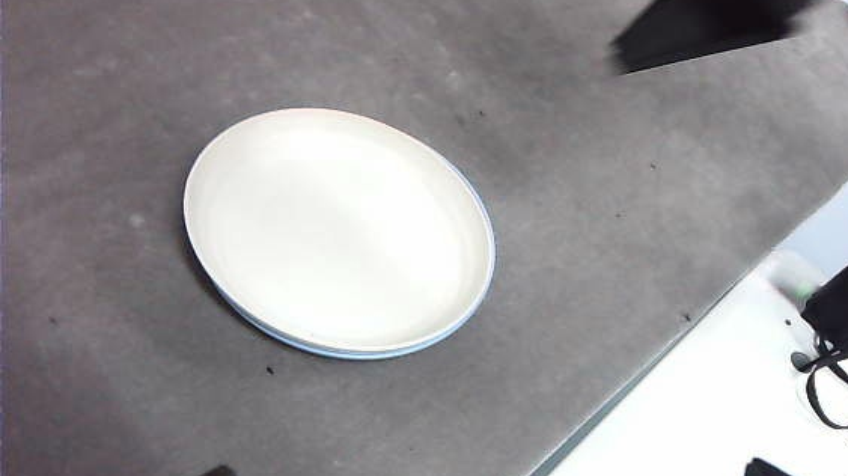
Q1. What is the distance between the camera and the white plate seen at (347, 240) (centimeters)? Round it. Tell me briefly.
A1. Roughly 48 centimeters from the viewpoint.

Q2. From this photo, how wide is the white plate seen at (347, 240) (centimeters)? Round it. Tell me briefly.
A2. About 21 centimeters across.

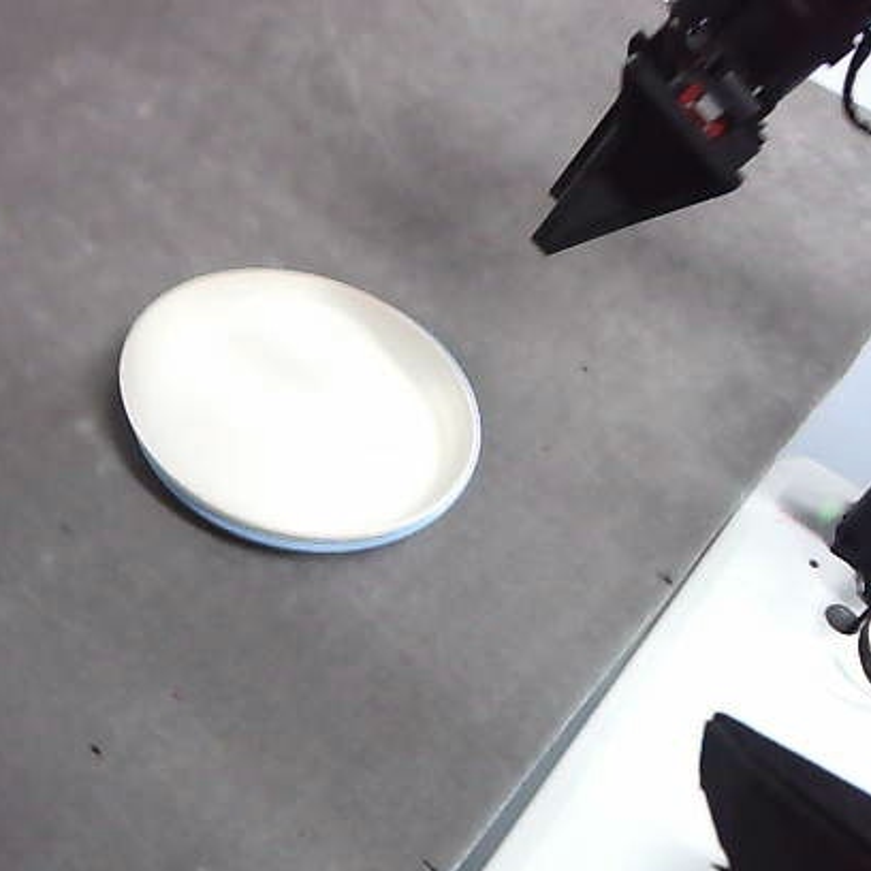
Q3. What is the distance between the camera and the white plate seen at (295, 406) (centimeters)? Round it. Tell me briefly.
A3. Roughly 56 centimeters from the viewpoint.

